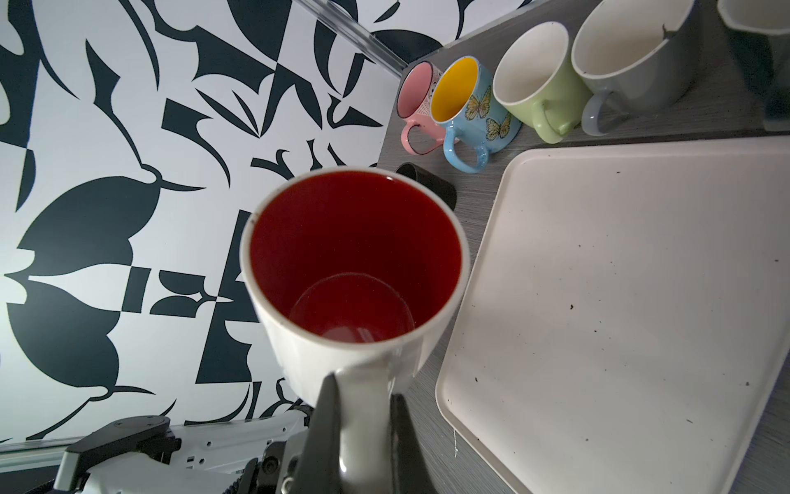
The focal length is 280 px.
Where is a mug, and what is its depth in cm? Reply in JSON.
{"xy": [475, 120], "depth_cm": 37.5}
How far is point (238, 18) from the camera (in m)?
0.581
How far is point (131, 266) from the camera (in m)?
0.581
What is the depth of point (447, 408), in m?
0.420
